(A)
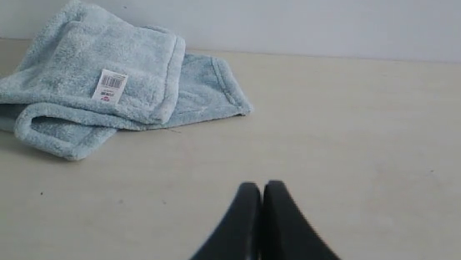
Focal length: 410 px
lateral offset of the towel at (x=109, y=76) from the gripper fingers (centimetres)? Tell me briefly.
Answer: Best guess: 17.8 centimeters left.
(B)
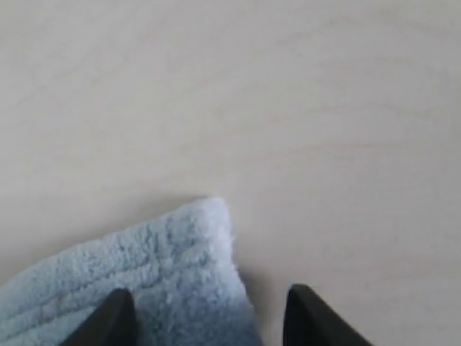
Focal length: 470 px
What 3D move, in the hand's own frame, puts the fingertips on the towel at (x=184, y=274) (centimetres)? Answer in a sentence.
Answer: The towel at (x=184, y=274) is 0.6 centimeters left, 1.0 centimeters up and 0.8 centimeters forward.
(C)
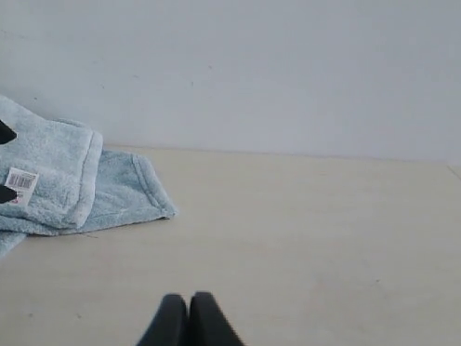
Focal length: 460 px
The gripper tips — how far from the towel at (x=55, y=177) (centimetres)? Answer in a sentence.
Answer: The gap is 41.3 centimeters.
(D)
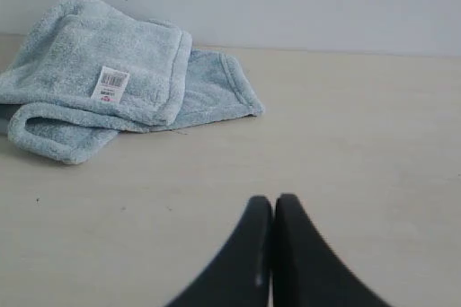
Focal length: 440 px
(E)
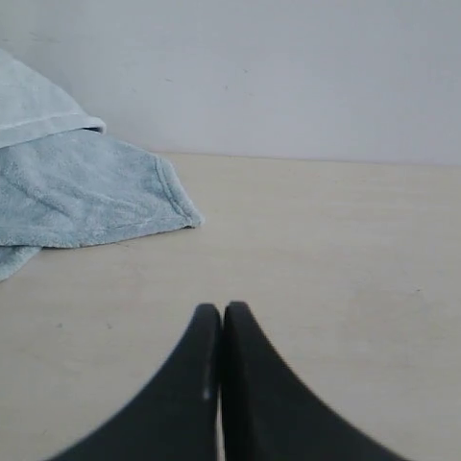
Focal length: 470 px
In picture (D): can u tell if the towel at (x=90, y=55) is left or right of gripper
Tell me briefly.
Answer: The towel at (x=90, y=55)? left.
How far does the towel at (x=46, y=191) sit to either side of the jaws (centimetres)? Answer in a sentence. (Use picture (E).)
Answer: I'd say 17.7 centimeters left.
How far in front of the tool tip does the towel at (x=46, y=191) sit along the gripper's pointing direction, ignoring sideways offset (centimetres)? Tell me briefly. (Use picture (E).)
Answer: Something like 36.1 centimeters.
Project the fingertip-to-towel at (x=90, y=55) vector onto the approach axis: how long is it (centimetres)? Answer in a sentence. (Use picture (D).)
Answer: I'd say 38.2 centimeters.
